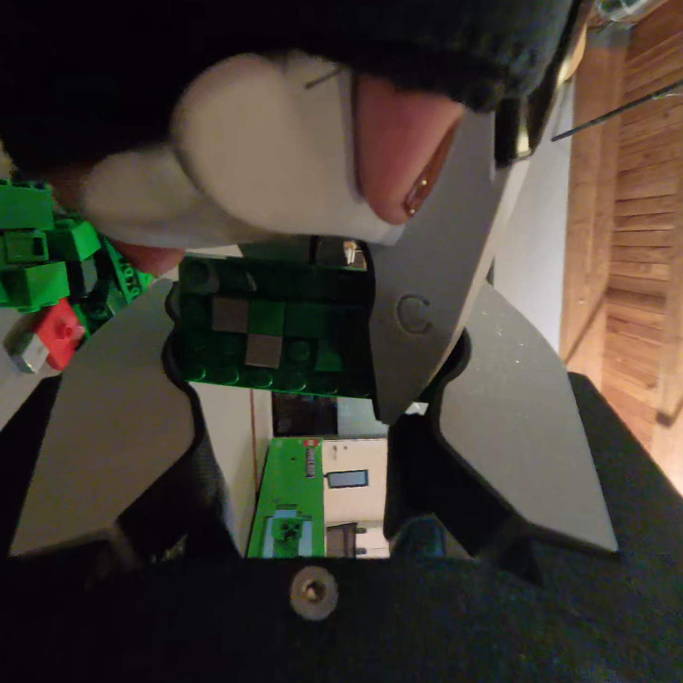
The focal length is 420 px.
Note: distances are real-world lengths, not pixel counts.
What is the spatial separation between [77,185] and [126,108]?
0.013 meters

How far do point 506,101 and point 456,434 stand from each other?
54 millimetres

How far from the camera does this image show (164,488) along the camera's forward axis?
67mm

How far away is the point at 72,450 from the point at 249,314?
0.042 m

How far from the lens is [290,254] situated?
96mm

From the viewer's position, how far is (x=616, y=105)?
11.603 ft

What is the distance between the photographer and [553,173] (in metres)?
3.720

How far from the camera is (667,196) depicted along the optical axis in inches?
126.59

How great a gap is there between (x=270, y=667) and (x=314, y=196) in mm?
52

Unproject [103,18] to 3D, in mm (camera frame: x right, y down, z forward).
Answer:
(-29, -40, 46)

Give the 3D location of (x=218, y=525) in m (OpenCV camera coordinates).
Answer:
(-0.018, 0.027, 0.063)

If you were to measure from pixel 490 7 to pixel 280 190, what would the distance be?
26 mm

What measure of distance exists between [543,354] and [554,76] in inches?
2.20

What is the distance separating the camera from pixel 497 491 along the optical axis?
0.068 m

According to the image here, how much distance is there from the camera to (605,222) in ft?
12.451

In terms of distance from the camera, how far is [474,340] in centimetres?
9.8

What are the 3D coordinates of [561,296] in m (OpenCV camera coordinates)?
(2.039, -0.450, 3.994)

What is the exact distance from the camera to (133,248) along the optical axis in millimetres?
64
